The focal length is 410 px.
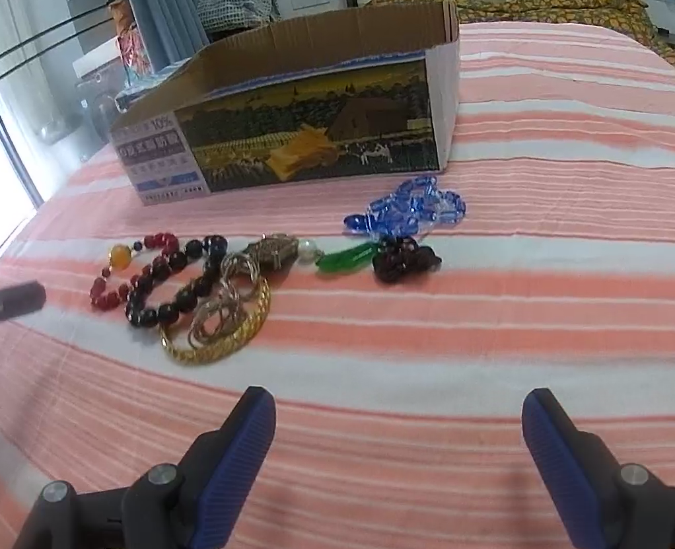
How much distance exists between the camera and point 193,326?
19.1 cm

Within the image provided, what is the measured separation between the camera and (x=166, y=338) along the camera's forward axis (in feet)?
0.67

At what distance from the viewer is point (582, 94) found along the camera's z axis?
0.32 metres

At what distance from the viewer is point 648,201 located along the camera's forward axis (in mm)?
192

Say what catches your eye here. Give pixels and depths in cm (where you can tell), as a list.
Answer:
- patterned cover [556, 9]: 156.0 cm
- green pendant [347, 261]: 21.3 cm
- gold chains [220, 324]

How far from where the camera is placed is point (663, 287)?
14.9cm

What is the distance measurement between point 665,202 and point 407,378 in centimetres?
19.6

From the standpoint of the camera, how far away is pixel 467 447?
130mm

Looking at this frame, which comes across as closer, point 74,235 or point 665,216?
point 665,216

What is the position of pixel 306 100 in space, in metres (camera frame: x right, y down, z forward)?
(-0.023, -0.112, 0.245)

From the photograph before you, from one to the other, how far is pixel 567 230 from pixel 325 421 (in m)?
0.16

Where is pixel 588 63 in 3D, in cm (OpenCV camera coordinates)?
(30.2, -26.9, 38.5)

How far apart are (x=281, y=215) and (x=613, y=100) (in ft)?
1.07

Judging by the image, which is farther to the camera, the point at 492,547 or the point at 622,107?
the point at 622,107

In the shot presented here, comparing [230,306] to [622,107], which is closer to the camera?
[230,306]

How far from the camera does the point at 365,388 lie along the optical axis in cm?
16.1

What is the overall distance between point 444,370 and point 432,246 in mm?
77

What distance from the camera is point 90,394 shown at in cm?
19.6
